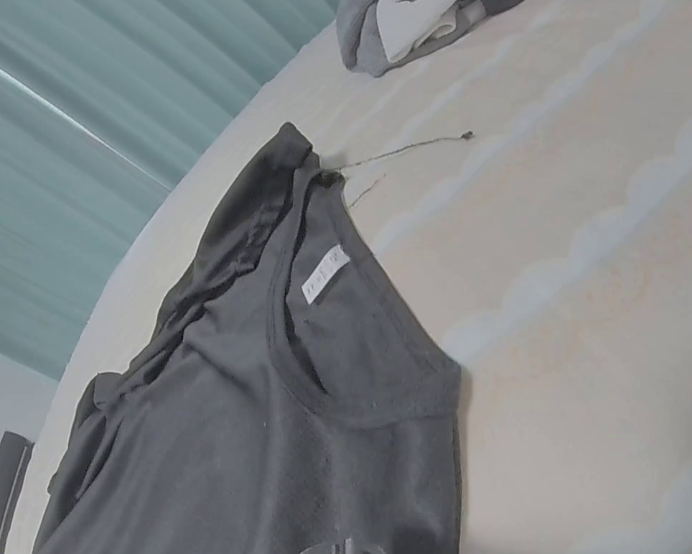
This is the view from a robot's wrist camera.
Estimate the distance from the camera to point 6,422. (Unit: cm) Roughly is fine. 164
Give me the depth of point 113,258. (Unit: cm) Roughly is fine. 169
What's nearer the camera in this picture, point 53,192 or point 644,202? point 644,202
Compute the depth of point 44,407 in camera coordinates. (Unit: cm) Roughly is fine. 190
For the log: distance between point 288,503 and point 44,407, in cm? Roughly is fine. 274
quick check: point 288,503 or point 466,261 closer to cam? point 288,503
distance point 53,192 and point 113,258
(Unit: cm) Roughly is fine. 44
